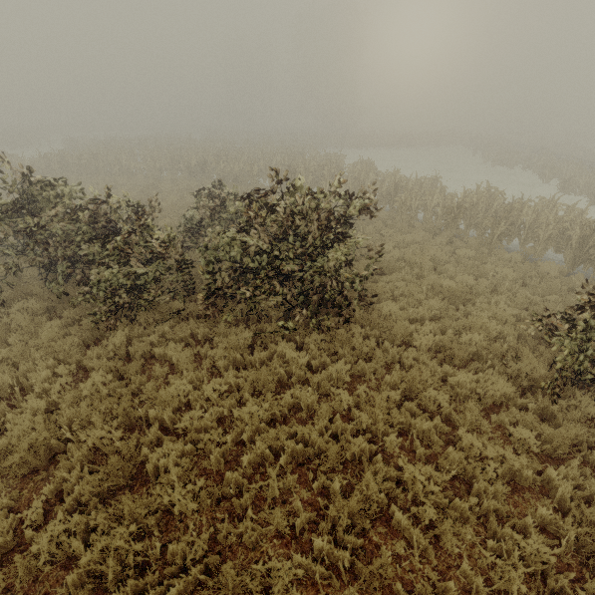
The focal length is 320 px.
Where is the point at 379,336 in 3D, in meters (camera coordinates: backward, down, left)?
(-7.71, 0.95, -1.99)

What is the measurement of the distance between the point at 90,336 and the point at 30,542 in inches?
176

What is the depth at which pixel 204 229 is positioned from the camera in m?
10.7

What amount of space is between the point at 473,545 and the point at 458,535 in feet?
0.61

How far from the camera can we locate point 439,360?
266 inches

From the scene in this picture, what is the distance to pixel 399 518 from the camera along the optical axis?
4192 millimetres

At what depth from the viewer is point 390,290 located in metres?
9.61

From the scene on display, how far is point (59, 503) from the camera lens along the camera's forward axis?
4.57 meters

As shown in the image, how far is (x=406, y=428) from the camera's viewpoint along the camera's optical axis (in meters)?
5.57

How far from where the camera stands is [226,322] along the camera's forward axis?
813cm

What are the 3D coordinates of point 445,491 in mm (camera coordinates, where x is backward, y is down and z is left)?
(-4695, 2904, -2204)

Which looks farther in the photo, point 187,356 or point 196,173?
point 196,173

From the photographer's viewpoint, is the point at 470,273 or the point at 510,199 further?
the point at 510,199

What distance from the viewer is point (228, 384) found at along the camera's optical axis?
20.8 feet

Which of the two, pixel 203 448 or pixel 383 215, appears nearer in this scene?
pixel 203 448

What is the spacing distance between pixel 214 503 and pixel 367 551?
85.6 inches

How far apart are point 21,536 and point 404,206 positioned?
1519 centimetres

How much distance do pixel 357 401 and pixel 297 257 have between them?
337cm

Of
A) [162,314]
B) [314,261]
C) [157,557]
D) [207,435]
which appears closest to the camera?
[157,557]

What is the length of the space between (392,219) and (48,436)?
15188mm

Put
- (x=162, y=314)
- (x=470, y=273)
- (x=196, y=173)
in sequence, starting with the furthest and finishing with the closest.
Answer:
(x=196, y=173)
(x=470, y=273)
(x=162, y=314)

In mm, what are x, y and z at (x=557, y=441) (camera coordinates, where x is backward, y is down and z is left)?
(-5153, 2358, -4271)

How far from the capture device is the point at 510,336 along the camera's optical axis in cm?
727
